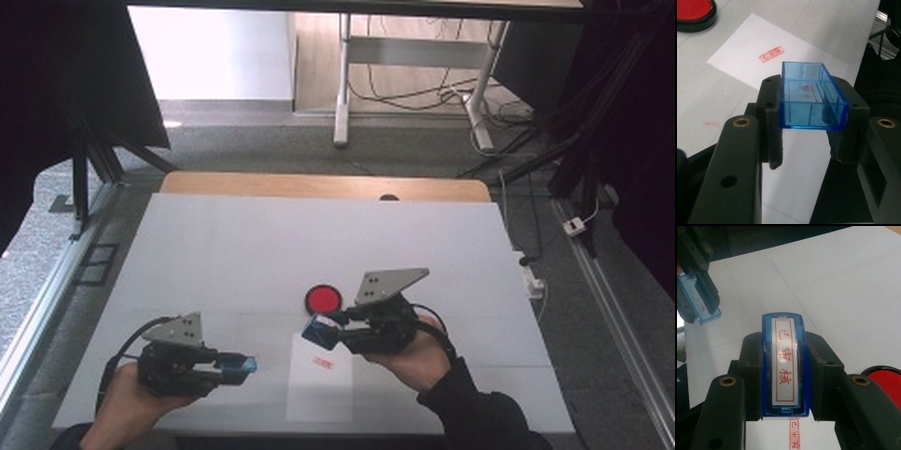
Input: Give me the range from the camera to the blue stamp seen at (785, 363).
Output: 8.2 cm
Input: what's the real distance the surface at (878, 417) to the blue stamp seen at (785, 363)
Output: 3.7 cm
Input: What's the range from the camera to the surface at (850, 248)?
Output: 45.6 cm
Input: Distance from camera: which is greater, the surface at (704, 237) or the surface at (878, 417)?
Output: the surface at (704, 237)
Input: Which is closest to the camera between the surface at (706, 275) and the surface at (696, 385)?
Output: the surface at (706, 275)
